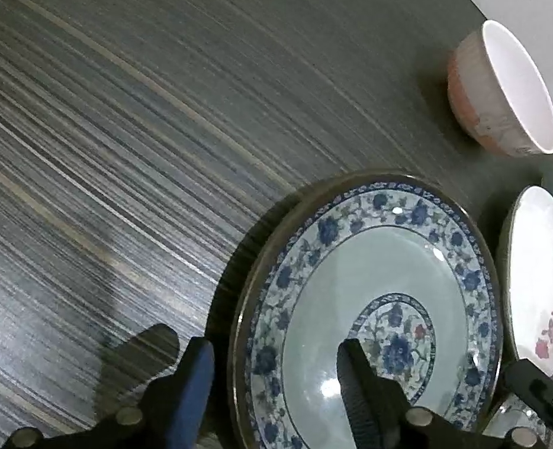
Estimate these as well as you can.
If I'm looking through this camera, how far away is the surface at (x=469, y=171)?
[A] 54.0 centimetres [B] 11.8 centimetres [C] 25.2 centimetres
C
Which is at less depth: the surface at (x=324, y=125) or the surface at (x=6, y=221)?
[A] the surface at (x=324, y=125) [B] the surface at (x=6, y=221)
B
camera to the surface at (x=68, y=304) distance pls
[A] 25.9 centimetres [B] 12.6 centimetres
B
Distance of the surface at (x=174, y=282) from the lens?
[A] 10.1 centimetres [B] 14.7 centimetres [C] 21.5 centimetres [D] 31.5 centimetres
B
In this picture, how far from the camera is the surface at (x=265, y=346)?
[A] 23.3 centimetres [B] 37.7 centimetres [C] 61.0 centimetres [D] 14.4 centimetres
D
